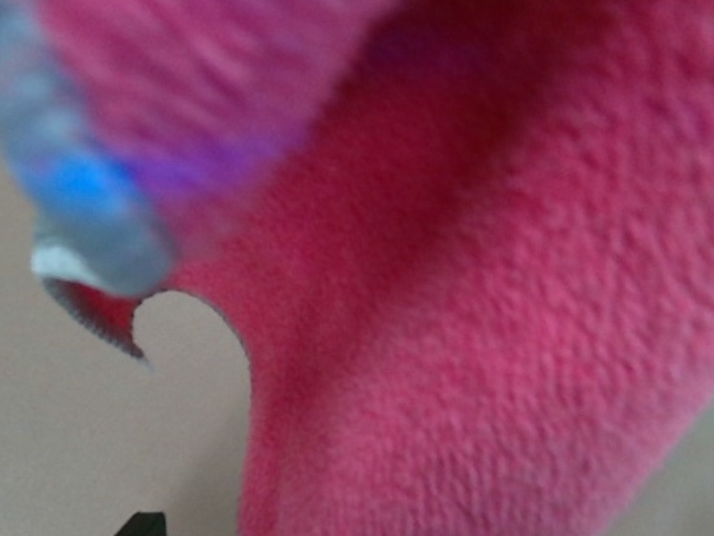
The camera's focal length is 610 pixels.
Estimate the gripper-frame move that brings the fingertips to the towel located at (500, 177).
right by 2.8 centimeters, then up by 8.7 centimeters, then back by 6.2 centimeters
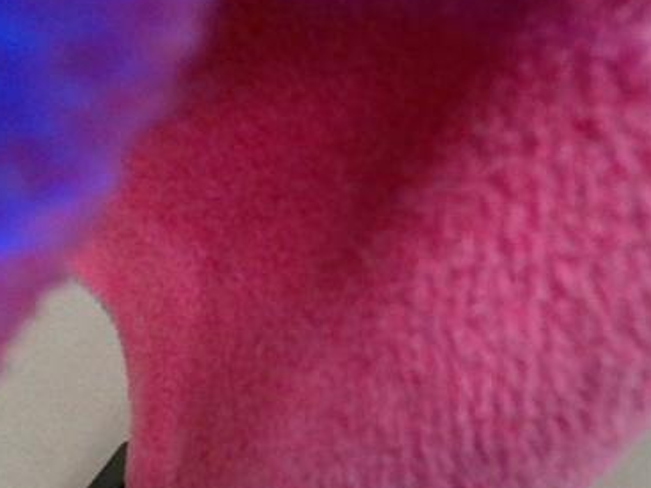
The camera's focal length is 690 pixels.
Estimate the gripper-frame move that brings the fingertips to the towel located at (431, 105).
right by 2.0 centimeters, then up by 8.2 centimeters, then back by 7.1 centimeters
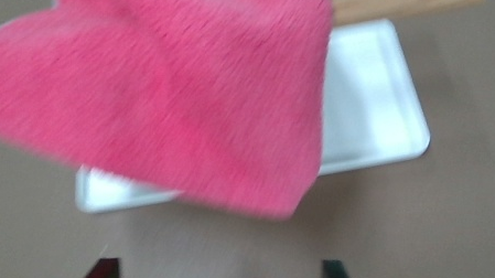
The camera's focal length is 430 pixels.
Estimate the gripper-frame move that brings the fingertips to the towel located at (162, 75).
left by 2.3 centimeters, then up by 7.6 centimeters, then forward by 0.9 centimeters
